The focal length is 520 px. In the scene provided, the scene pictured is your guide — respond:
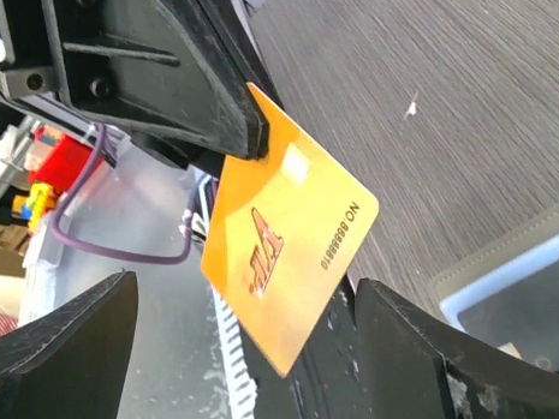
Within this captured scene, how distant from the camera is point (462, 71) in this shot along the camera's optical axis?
0.374 m

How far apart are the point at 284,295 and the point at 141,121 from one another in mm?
72

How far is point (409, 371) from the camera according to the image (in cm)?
9.8

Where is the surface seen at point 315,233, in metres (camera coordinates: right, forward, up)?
(0.009, 0.139, -0.007)

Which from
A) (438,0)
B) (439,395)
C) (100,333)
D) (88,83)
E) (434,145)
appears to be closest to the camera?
(439,395)

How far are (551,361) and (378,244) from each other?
0.143 m

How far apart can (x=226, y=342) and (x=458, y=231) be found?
0.213 metres

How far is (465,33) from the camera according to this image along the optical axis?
38.7 cm

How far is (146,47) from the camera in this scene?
16.0cm

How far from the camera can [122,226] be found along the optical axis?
26.80 inches

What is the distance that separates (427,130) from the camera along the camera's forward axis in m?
0.375

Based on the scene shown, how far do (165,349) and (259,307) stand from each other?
359mm

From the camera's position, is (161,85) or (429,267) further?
(429,267)

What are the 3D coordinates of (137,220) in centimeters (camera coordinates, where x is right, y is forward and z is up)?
(-18.0, 65.1, -1.4)

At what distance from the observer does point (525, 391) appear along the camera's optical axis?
69 millimetres

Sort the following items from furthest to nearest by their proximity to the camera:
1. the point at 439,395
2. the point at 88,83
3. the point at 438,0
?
the point at 438,0 > the point at 88,83 > the point at 439,395

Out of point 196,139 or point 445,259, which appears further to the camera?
point 445,259

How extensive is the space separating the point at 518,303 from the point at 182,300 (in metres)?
0.335

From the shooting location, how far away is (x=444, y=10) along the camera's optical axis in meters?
0.413

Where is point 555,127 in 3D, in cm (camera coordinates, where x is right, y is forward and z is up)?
(15.8, 30.7, 4.7)

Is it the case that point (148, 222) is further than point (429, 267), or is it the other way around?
point (148, 222)

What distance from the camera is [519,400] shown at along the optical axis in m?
0.063

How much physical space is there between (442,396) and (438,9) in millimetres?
397
